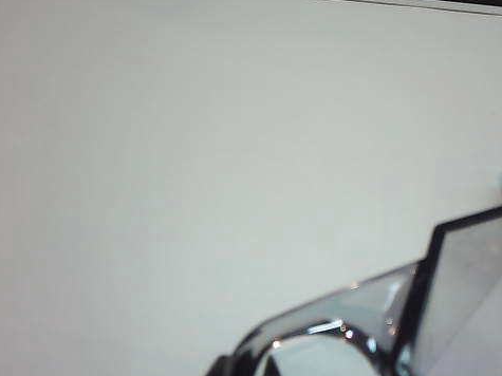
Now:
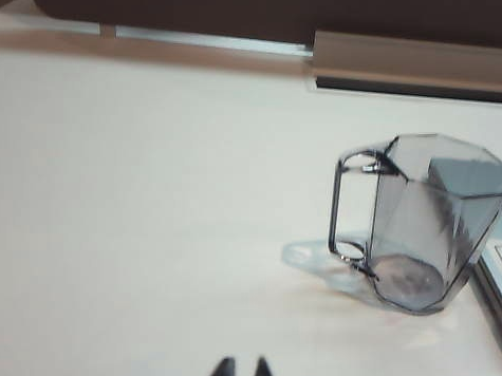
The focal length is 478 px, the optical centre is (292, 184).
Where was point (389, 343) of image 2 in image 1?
out of view
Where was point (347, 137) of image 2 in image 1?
[365, 93]
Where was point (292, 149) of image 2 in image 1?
[262, 123]
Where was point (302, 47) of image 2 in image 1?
out of view
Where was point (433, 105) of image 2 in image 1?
out of view
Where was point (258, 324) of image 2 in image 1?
out of view
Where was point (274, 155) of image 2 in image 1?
[225, 141]
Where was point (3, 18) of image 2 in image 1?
out of view
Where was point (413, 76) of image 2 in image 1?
out of view
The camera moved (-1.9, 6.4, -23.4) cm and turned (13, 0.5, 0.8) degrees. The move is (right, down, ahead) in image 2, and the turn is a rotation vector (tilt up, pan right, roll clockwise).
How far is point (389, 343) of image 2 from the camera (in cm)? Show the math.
Same point in image 1: out of view, so can't triangulate
Depth by eye ≈ 29.9 cm
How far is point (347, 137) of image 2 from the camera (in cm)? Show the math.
Same point in image 1: (365, 93)
Lens distortion: small
With the camera's turn undone = (365, 93) rotated by (-13, -0.5, -0.8) degrees = (359, 202)
Shift in y = 202 − 137 = 65 px
Pixels from centre = 202 − 184 = 18 px
Depth = (focal length × move down − pixels from centre × move ahead) ÷ shift = (478 × 6.4 − 18 × (-23.4)) ÷ 65 = (3059.2 − (-421.2)) ÷ 65 = 3480.4 ÷ 65 = 53.5 cm
